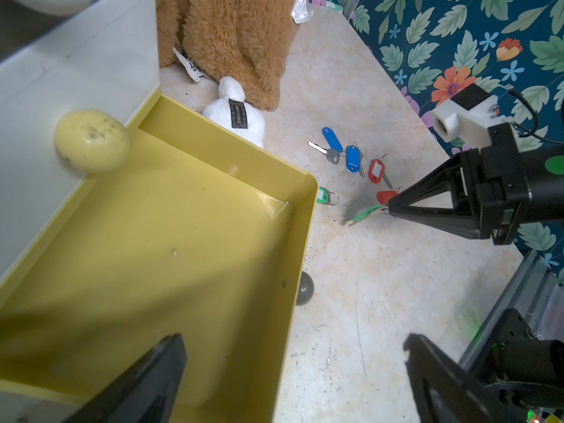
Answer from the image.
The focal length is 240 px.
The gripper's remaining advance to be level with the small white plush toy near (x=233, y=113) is 8.3 inches.
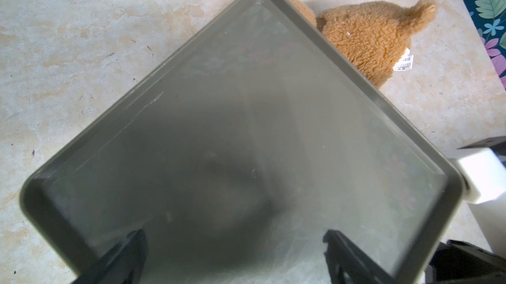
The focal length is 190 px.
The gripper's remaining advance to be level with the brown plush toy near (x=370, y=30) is 8.5 inches.
